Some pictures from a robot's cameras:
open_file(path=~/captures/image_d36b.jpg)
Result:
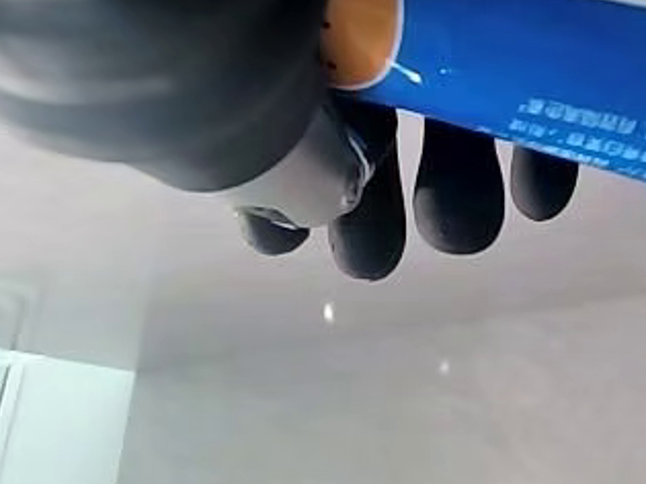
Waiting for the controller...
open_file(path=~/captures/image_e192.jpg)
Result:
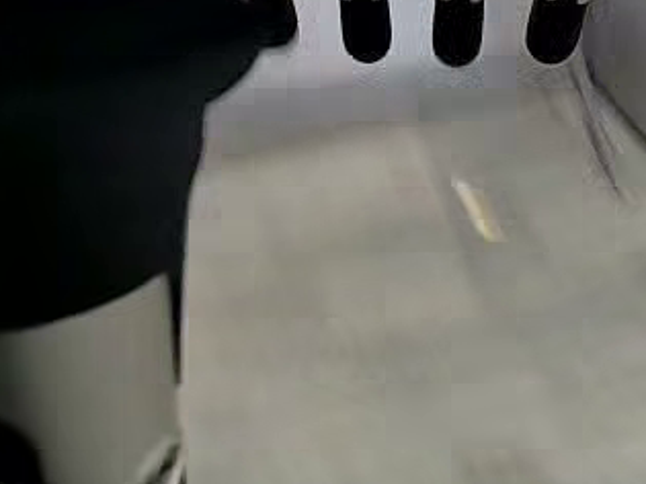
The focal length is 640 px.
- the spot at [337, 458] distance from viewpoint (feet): 2
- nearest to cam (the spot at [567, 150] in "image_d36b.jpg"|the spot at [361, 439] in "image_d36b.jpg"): spot at [567, 150] in "image_d36b.jpg"
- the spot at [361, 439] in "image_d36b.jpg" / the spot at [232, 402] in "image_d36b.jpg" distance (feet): 1
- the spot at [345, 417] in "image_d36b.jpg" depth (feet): 5
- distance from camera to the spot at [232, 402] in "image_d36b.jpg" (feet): 5
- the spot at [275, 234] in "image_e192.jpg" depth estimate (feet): 3
